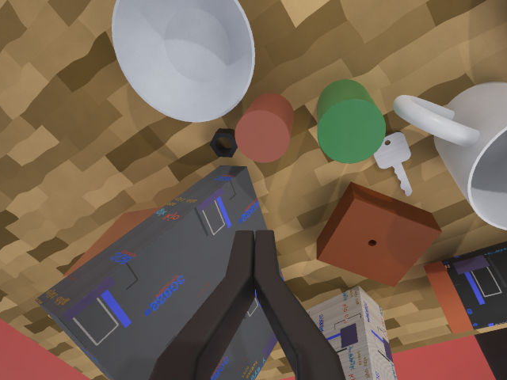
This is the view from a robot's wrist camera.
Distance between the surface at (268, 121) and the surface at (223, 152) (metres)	0.06
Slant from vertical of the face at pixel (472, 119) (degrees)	4
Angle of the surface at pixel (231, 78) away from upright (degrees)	40
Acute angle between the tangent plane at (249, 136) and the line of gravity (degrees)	90
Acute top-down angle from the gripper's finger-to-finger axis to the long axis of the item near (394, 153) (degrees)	62
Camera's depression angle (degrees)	58
